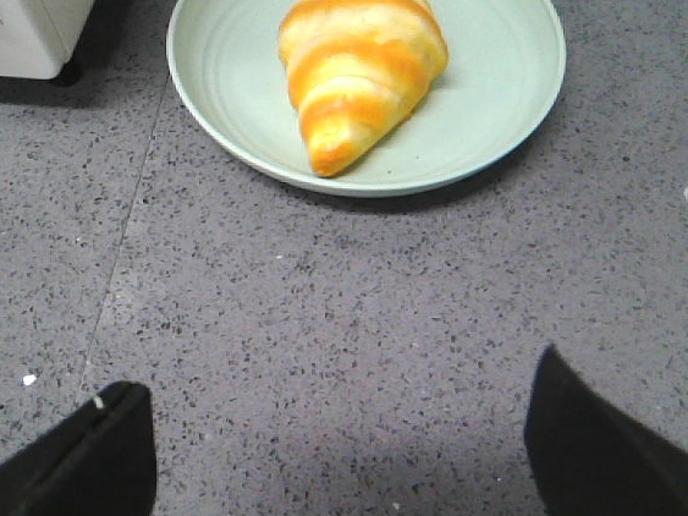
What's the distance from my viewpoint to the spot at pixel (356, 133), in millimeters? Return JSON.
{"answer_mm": 273}
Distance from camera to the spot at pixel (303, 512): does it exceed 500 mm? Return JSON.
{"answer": false}
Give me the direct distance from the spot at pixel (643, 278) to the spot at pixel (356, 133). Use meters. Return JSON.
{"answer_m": 0.141}
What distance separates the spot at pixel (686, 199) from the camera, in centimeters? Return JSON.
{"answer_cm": 29.0}
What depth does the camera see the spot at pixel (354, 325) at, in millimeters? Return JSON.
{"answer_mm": 254}
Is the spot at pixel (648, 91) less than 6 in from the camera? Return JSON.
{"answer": false}
